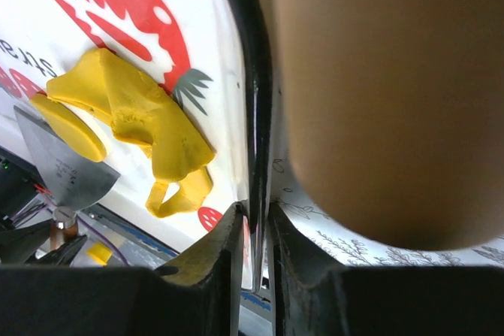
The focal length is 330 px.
What forward advance puts the fingertips level with the ragged yellow dough at 67,125? No need to be exact.
Answer: roughly 5 cm
Fingertips: closer than 20 cm to the metal scraper blade?
Answer: yes
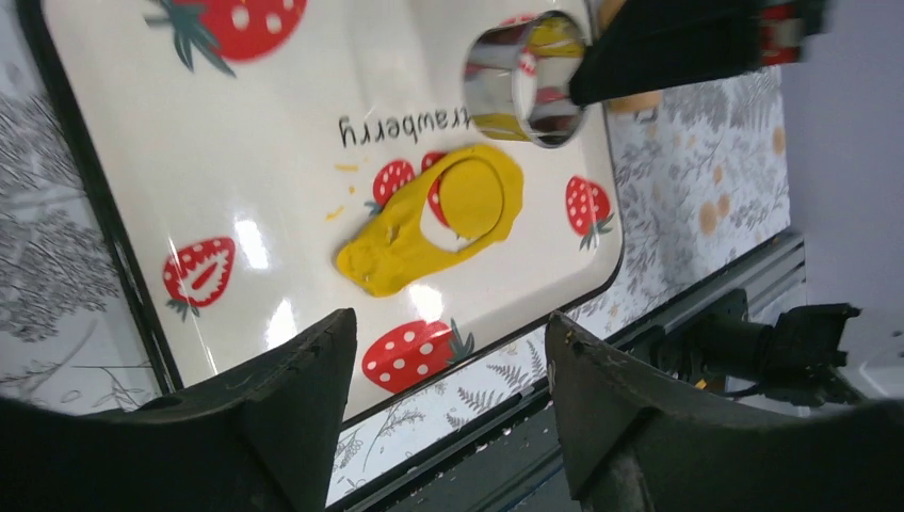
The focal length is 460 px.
What forward advance puts the fingertips level with the white strawberry tray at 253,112? No need to be exact.
Answer: roughly 13 cm
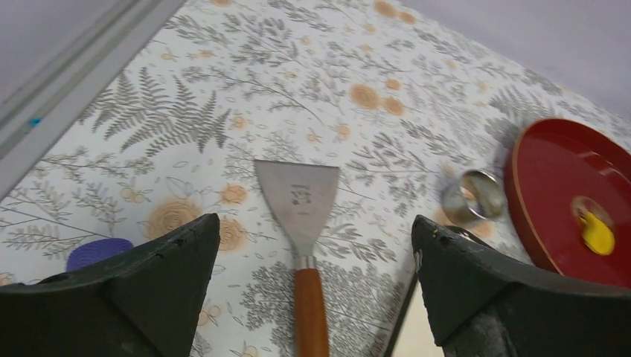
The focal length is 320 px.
What forward advance puts the fingertips level with the ragged yellow dough at 599,239? No need to be exact.
Answer: roughly 12 cm
